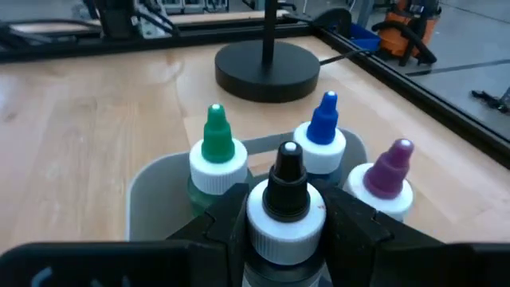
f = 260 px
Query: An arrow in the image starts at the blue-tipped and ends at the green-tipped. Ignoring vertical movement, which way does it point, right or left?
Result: Left
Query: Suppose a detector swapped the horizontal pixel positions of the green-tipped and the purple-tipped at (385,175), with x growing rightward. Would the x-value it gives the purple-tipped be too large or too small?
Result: Too small
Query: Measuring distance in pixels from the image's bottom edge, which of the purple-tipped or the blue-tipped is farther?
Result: The blue-tipped
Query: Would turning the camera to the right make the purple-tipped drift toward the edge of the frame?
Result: No
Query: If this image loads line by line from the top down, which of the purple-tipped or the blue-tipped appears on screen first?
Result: The blue-tipped
